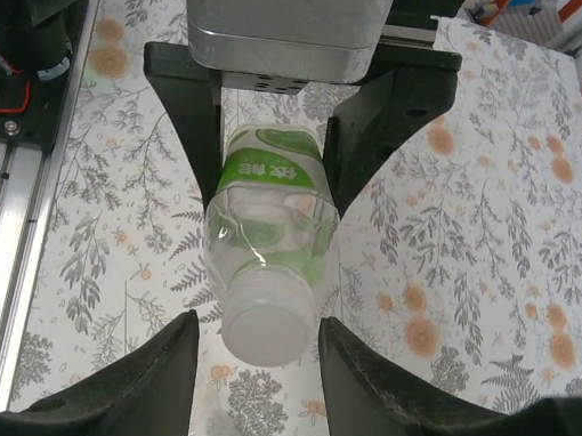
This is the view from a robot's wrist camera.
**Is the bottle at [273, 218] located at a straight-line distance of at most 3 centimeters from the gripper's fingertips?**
Nope

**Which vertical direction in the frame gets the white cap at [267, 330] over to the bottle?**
Up

